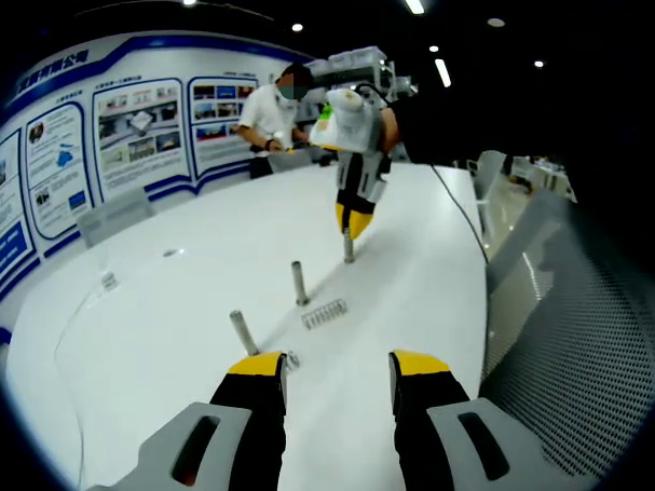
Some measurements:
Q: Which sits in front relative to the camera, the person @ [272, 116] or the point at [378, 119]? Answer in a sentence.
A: Comparing the person @ [272, 116] with the point at [378, 119], the nearer to the camera is the point at [378, 119].
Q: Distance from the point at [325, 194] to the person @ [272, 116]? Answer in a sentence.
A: The distance of the person @ [272, 116] from the point at [325, 194] is about 37.2 in.
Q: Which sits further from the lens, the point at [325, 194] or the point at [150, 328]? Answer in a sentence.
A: Of the point at [150, 328] and the point at [325, 194], the more distant from the viewpoint is the point at [325, 194].
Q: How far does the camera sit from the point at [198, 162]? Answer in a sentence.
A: The point at [198, 162] lies at roughly 76.6 in from the camera.
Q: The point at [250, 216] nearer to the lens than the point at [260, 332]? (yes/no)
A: no
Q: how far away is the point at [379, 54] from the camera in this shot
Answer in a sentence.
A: The depth of the point at [379, 54] is 64.0 in.
